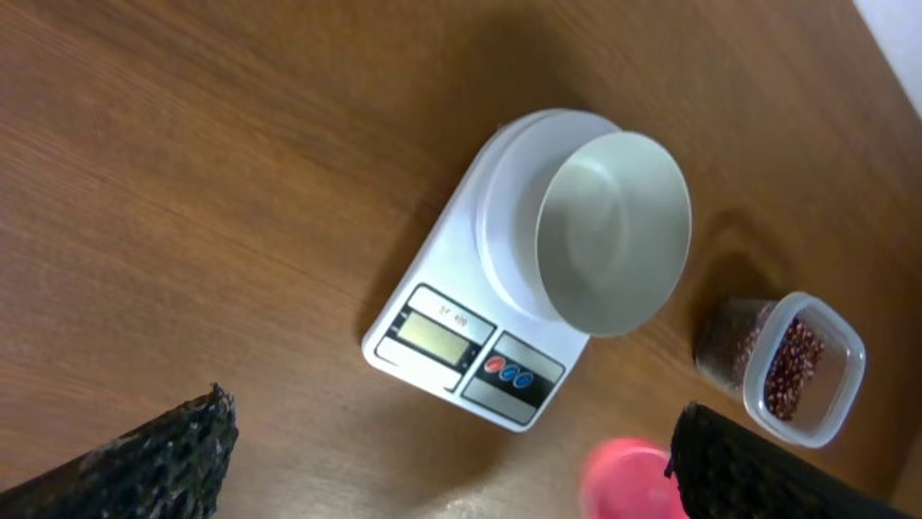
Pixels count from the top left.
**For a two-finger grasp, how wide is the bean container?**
~16.2 centimetres

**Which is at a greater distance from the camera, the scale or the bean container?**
The bean container

